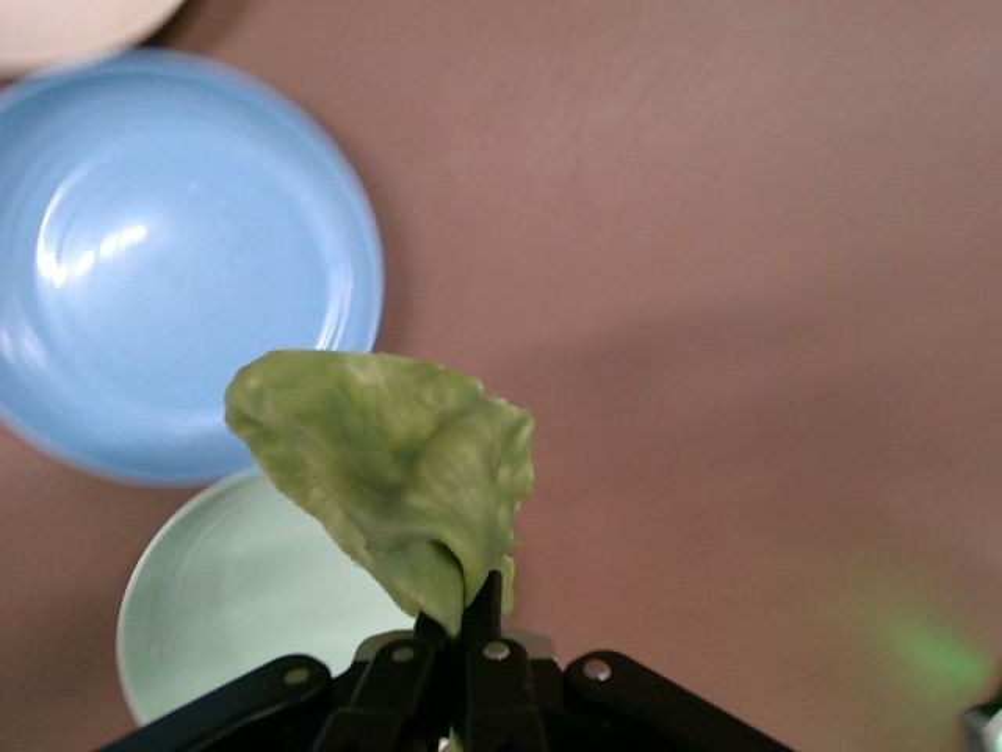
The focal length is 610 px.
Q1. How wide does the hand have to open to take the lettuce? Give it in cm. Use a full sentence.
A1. The lettuce measures 7.2 cm across.

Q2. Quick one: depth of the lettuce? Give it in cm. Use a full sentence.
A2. The distance from the camera to the lettuce is 14.6 cm.

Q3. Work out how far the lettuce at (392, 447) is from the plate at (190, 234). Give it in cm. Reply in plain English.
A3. Straight-line distance, the lettuce at (392, 447) to the plate at (190, 234): 20.9 cm.

